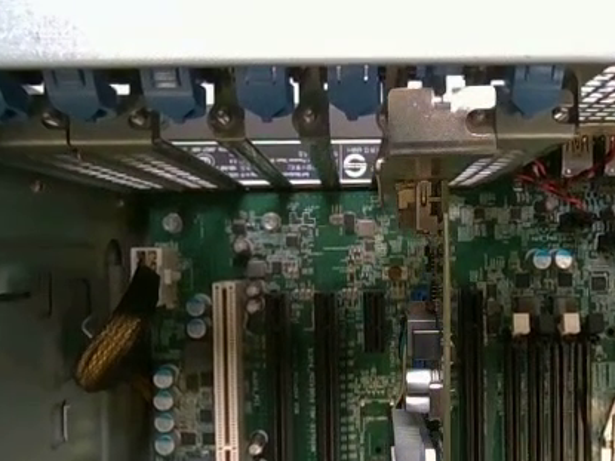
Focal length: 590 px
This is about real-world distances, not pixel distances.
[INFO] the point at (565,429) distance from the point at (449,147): 16.1 cm
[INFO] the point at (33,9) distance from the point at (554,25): 8.7 cm
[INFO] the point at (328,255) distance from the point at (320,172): 5.2 cm
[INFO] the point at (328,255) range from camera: 25.0 cm
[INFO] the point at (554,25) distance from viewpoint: 9.6 cm
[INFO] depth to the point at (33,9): 10.2 cm
